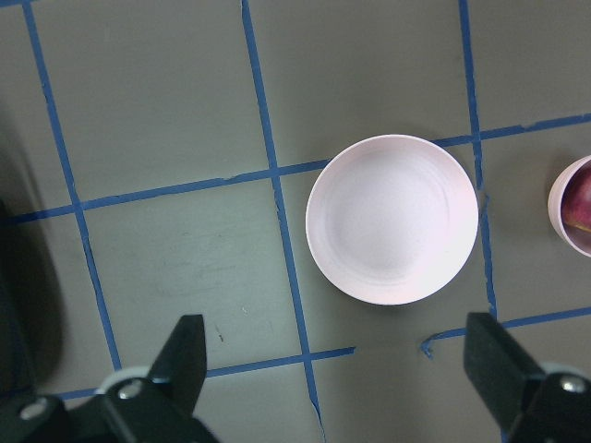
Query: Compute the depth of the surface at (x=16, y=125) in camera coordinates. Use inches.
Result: roughly 19.5 inches
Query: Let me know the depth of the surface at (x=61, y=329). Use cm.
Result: roughly 53.7 centimeters
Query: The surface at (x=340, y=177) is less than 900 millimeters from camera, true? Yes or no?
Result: yes
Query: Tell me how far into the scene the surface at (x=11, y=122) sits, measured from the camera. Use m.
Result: roughly 0.495 meters
